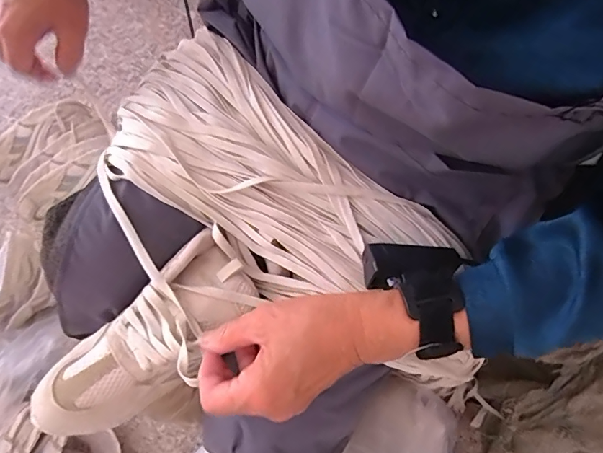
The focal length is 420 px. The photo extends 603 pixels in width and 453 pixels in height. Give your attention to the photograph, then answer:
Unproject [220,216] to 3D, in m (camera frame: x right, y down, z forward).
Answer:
(-0.072, -0.009, 0.385)

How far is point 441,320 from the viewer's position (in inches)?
10.40

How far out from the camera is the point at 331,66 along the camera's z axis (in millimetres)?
277

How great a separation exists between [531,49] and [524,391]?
556 mm

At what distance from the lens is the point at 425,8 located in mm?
243

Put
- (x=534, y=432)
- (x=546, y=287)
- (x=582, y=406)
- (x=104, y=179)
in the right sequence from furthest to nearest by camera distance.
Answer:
(x=534, y=432)
(x=582, y=406)
(x=104, y=179)
(x=546, y=287)

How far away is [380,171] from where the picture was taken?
14.29 inches

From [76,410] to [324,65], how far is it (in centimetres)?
31.4

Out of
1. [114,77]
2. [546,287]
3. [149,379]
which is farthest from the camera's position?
[114,77]

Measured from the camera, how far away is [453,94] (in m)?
0.206

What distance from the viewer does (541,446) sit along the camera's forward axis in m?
0.592

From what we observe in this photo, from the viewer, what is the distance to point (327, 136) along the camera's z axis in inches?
14.38

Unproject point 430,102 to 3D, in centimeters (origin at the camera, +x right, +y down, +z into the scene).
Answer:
(7.0, -6.7, 22.7)

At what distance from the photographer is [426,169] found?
33.5cm

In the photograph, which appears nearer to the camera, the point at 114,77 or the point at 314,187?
the point at 314,187

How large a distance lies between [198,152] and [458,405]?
613 millimetres

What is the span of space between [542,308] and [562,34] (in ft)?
0.511

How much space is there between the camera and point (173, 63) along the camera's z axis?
1.337ft

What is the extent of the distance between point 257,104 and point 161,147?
0.091 meters

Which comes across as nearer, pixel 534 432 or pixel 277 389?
pixel 277 389

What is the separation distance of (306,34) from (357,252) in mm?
170

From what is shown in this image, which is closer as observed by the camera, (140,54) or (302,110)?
(302,110)

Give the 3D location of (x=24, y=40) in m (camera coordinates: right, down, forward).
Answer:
(-0.235, -0.158, 0.371)
